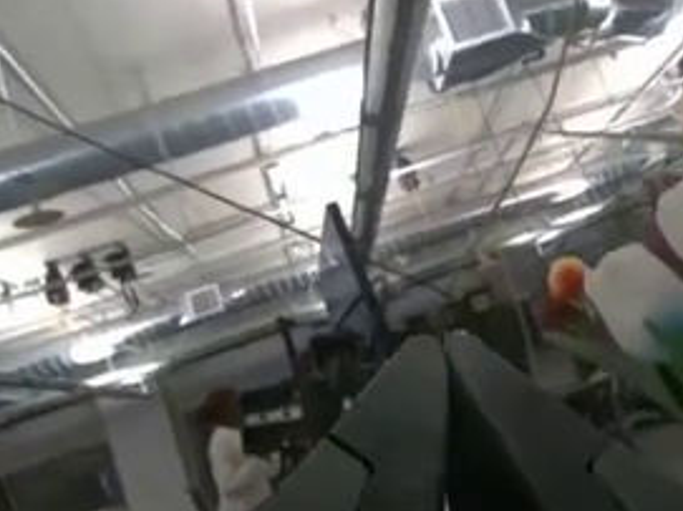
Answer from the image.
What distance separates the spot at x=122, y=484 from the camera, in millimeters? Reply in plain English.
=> The estimated depth of the spot at x=122, y=484 from the camera is 4639 millimeters.
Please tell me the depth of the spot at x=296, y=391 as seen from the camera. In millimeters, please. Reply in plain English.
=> The distance between the lens and the spot at x=296, y=391 is 715 millimeters.
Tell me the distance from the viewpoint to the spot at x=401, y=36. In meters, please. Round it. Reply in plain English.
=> From the viewpoint of this photo, the spot at x=401, y=36 is 2.84 meters away.
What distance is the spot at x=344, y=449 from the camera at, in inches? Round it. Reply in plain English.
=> The camera sees the spot at x=344, y=449 at a depth of 3 inches.
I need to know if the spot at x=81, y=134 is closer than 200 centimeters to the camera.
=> No.
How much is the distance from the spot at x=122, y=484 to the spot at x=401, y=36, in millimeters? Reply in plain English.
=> As the crow flies, the spot at x=122, y=484 to the spot at x=401, y=36 is 3078 millimeters.
